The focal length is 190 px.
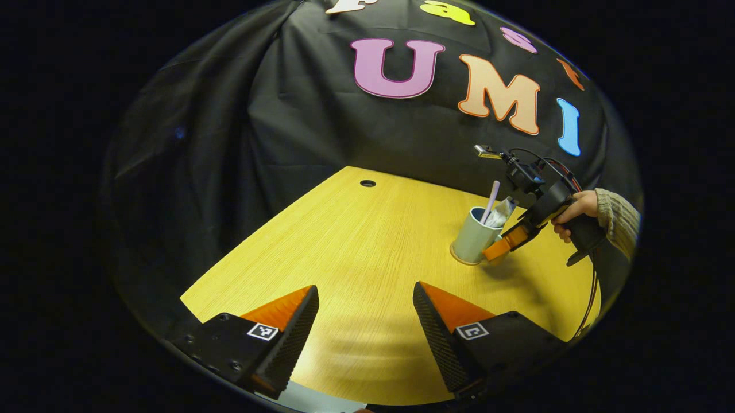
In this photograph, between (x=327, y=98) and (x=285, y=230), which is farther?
(x=327, y=98)

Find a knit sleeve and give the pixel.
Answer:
(617, 213)

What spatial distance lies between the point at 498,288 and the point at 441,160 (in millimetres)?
511

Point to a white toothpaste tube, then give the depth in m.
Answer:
(501, 211), 0.273 m

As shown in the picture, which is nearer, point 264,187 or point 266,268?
point 266,268

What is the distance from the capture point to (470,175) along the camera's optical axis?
0.602 meters

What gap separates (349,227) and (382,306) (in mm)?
213

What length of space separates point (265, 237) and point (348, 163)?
18.40 inches

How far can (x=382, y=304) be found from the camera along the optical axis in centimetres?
25.0

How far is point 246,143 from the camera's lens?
0.543 m

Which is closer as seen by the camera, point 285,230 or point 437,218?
point 285,230

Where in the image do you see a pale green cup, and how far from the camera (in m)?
(472, 245), 0.310 m

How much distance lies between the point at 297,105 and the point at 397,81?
14.28 inches

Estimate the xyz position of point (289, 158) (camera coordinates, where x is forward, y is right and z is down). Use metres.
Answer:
(0.640, -0.306, -0.234)

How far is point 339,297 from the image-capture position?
25.3 centimetres

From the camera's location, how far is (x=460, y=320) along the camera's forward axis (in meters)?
0.082

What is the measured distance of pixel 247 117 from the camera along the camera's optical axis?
0.502 meters

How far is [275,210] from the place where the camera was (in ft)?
2.454

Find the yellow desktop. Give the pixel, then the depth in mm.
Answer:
(356, 246), 357 mm

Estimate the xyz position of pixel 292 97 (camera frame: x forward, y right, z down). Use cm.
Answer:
(50.6, -27.5, -47.4)

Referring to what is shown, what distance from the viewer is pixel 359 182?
61.5 cm
